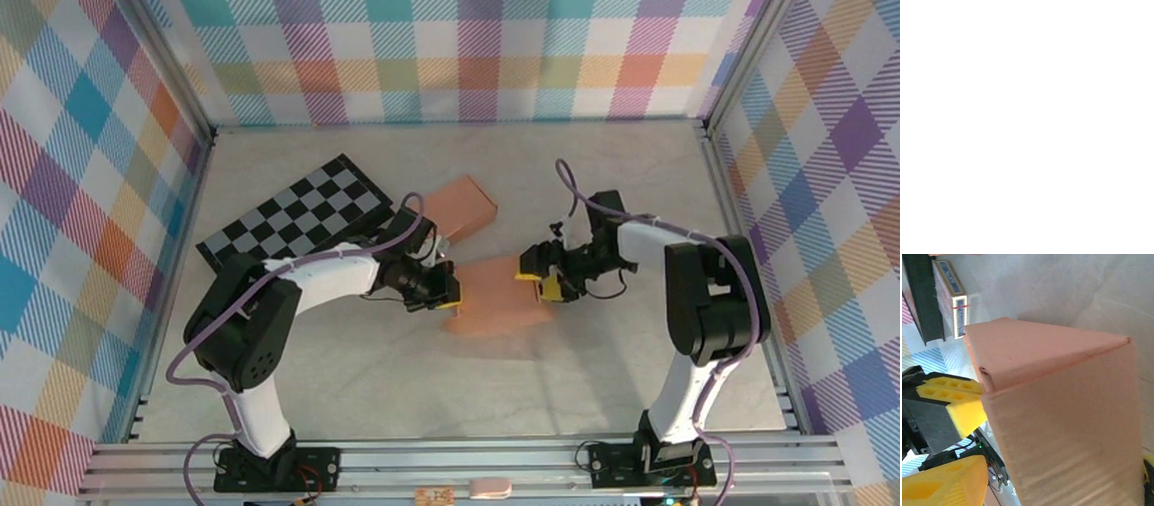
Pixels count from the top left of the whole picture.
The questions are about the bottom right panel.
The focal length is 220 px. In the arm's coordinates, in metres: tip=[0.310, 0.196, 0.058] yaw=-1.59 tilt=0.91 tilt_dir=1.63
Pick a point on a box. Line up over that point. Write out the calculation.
Box: at (1066, 417)
Where the gripper would land: (1132, 419)
Offset right in the image ≈ 0.011 m (measured in the arm's xy plane; from this camera angle, the point appears left of the landing spot)
Offset up in the image ≈ 0.037 m
Image right, in the arm's axes = (cos(yaw), sin(yaw)) = (cos(-1.59), sin(-1.59)) = (-0.019, -1.000)
Image up, in the arm's axes = (-sin(yaw), cos(yaw)) = (1.000, -0.019)
Move = offset right * image right + offset up * image up = 0.011 * (-0.019, -1.000) + 0.037 * (1.000, -0.019) = (0.037, -0.012) m
Goal = tip + move = (0.310, 0.196) + (0.037, -0.012) = (0.347, 0.184) m
Distance to move = sqrt(0.037^2 + (-0.012)^2) = 0.039 m
Lined up to begin with (within 0.02 m)? 0.039 >= 0.02, so no
